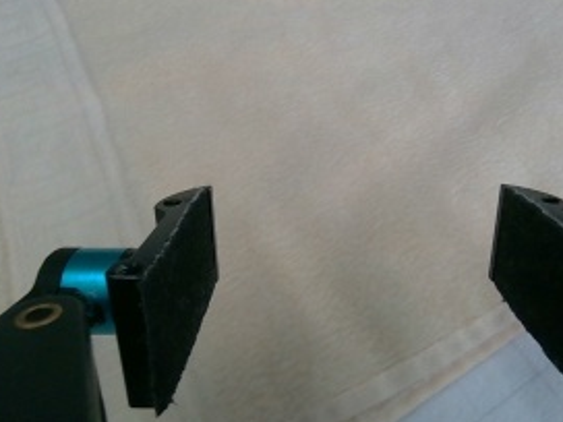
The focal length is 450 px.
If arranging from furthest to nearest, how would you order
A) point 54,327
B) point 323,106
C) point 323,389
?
1. point 323,106
2. point 323,389
3. point 54,327

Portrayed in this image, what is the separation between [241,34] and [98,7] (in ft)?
0.263

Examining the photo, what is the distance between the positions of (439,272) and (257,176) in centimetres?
7.6

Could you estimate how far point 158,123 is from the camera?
19.3 centimetres

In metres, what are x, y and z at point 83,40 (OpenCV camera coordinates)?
(-0.097, -0.084, 0.225)

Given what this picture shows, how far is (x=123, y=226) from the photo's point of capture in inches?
6.57

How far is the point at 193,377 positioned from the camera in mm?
137

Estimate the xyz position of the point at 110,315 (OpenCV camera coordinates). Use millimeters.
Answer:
(-27, 17, 74)

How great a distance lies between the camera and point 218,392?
0.135 meters

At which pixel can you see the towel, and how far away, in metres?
(336, 85), 0.201 metres

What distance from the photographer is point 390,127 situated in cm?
18.8

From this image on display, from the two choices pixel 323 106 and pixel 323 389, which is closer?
pixel 323 389

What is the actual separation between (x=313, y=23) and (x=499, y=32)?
95 mm

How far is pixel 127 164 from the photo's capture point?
182 mm

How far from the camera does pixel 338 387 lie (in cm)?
13.4

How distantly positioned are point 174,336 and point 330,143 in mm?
121

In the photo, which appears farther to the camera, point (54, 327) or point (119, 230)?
point (119, 230)

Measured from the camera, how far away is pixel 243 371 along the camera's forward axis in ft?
0.452
